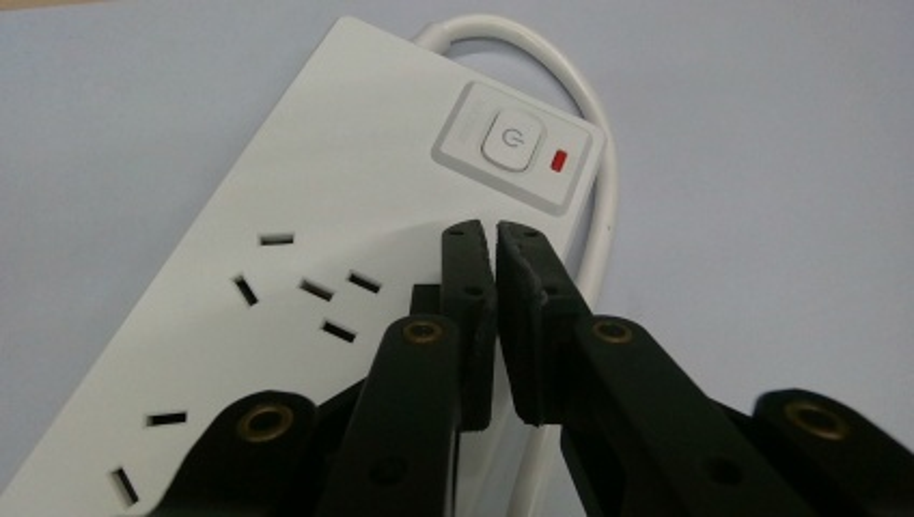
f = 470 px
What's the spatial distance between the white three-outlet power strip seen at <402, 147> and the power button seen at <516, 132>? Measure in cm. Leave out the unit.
3.1
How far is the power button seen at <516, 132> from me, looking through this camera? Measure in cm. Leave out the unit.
12.5
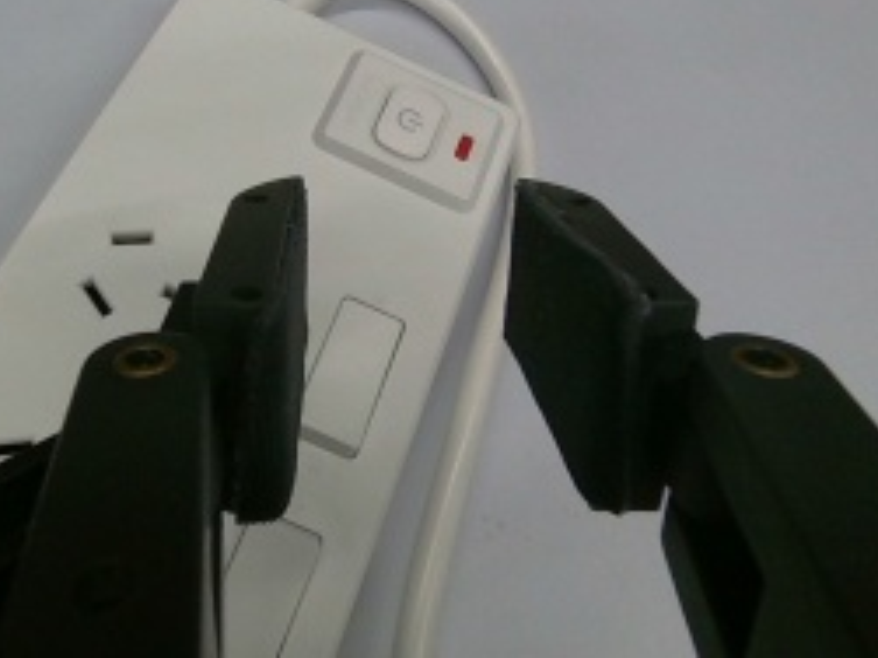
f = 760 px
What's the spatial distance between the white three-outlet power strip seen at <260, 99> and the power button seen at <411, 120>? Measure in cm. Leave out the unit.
3.4
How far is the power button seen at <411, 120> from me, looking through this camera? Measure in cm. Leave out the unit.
17.1
